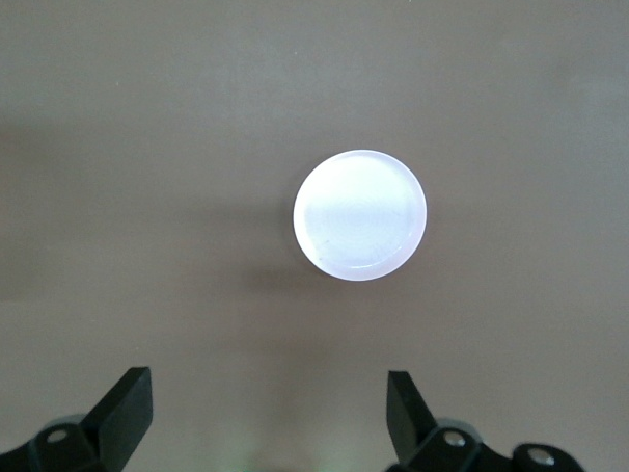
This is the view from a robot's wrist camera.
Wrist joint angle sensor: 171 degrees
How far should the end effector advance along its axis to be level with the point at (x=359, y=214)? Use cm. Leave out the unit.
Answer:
41.3
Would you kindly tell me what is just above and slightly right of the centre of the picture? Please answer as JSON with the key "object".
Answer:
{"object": "a round, white, plate-like item"}
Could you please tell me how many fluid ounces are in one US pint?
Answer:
16 US fluid ounces
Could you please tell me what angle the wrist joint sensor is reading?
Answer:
171 degrees
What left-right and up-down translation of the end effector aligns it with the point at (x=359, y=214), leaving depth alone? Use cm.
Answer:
10.0 right, 3.9 up
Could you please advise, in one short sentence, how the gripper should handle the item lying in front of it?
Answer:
Grasp it gently by its edge and keep it level while lifting.
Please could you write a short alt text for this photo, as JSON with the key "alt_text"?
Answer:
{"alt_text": "A white disc-shaped item on a plain greyish surface, with two black gripper fingers at the bottom of the view"}
